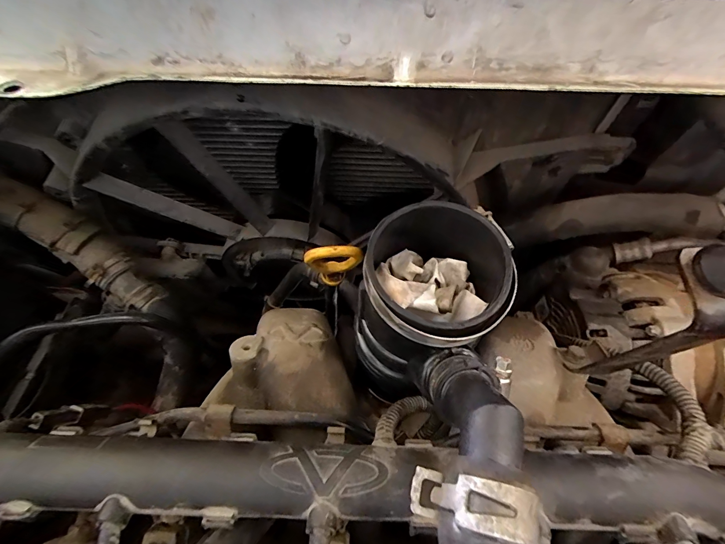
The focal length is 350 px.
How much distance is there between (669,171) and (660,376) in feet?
0.89

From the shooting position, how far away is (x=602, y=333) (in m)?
0.27

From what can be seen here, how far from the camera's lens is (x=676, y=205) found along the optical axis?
0.28m

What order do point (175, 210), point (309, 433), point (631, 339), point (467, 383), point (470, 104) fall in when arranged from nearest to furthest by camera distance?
1. point (467, 383)
2. point (309, 433)
3. point (631, 339)
4. point (470, 104)
5. point (175, 210)

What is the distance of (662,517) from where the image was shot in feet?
0.50

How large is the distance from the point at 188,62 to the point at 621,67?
9.03 inches

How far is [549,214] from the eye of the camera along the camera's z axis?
1.010 ft

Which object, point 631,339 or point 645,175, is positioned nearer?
point 631,339

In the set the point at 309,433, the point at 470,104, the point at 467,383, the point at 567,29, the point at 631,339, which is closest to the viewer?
the point at 467,383

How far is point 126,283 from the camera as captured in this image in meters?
0.36

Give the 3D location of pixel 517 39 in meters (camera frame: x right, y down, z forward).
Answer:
(0.078, -0.117, 0.176)

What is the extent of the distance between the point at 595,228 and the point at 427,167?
6.13 inches

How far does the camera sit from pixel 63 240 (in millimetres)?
336

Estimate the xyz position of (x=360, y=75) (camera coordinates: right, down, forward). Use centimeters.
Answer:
(-0.1, -10.6, 18.9)

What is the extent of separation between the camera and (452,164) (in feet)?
1.05

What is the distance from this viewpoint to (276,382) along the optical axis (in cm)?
22.8

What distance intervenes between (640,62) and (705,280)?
4.69 inches

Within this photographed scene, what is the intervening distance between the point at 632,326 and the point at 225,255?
1.321 ft

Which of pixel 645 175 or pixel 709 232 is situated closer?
pixel 709 232

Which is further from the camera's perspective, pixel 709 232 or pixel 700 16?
pixel 709 232

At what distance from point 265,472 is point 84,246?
316mm

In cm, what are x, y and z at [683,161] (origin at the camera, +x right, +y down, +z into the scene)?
(32.9, -11.3, 35.8)

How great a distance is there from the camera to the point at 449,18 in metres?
0.17
